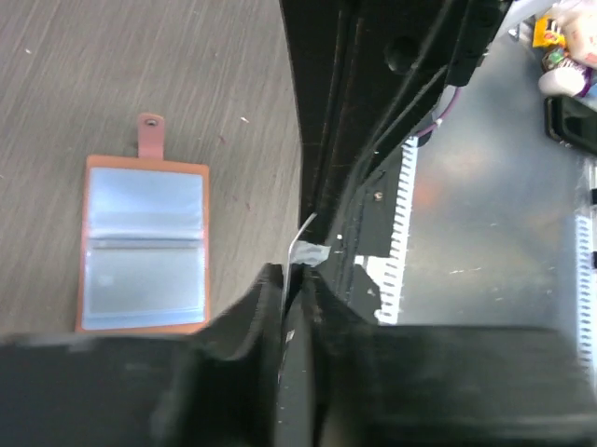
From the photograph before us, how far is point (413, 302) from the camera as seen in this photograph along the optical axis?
17.08 inches

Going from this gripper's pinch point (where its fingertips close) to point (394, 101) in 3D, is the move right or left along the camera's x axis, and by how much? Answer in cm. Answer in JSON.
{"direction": "right", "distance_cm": 3.0}

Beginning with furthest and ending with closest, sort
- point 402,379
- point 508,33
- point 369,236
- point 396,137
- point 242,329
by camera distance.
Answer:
point 508,33
point 369,236
point 396,137
point 242,329
point 402,379

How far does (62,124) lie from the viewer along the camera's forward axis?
311 mm

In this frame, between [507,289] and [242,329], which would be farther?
[507,289]

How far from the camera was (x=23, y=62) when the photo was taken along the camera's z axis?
1.007ft

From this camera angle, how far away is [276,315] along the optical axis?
0.093 m

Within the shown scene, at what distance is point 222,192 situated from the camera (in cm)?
36.0

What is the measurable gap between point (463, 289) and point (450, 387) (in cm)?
48.8

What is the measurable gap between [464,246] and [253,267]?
29.3cm

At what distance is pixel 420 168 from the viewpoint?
0.477m

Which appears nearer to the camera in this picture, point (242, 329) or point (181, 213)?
point (242, 329)

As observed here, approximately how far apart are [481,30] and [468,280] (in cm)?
42.4

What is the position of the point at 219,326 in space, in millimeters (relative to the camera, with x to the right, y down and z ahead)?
(-18, 23, 83)

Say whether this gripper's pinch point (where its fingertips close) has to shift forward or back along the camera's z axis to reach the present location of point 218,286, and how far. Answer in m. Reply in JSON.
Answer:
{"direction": "forward", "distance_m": 0.194}

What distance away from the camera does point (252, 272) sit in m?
0.359

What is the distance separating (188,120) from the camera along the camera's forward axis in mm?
359

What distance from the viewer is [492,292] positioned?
49.2 cm

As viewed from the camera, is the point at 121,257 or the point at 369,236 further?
the point at 369,236

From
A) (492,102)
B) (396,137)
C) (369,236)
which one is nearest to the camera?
(396,137)

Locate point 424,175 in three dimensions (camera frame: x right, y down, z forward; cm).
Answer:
(16.4, -6.6, 47.9)

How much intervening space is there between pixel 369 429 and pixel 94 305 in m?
0.317

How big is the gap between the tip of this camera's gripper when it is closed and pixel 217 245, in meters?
0.214

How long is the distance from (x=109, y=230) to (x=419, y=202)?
0.353m

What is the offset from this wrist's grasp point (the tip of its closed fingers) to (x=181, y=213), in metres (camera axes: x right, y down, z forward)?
(-0.105, -0.029, 0.186)

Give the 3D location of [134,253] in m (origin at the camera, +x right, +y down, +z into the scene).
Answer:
(-0.141, 0.024, 0.312)

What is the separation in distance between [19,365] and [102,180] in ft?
1.050
